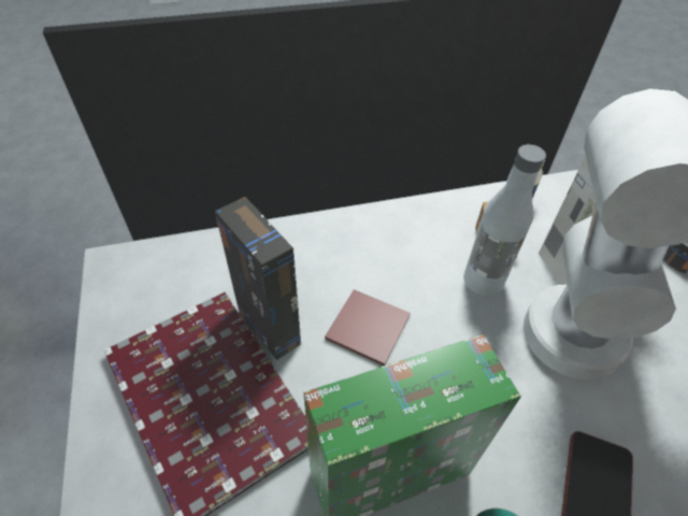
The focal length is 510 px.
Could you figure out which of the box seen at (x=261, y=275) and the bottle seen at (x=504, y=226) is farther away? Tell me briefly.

That would be the bottle.

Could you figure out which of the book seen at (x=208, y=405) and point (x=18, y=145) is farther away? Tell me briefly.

That would be point (x=18, y=145).

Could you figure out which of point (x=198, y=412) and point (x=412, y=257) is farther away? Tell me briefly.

That would be point (x=412, y=257).

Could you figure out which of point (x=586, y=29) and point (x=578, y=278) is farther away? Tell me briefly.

That would be point (x=586, y=29).

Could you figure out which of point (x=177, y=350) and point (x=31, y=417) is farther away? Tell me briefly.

That would be point (x=31, y=417).

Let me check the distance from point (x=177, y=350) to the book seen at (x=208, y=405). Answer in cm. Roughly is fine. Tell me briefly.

Best guess: 9cm.

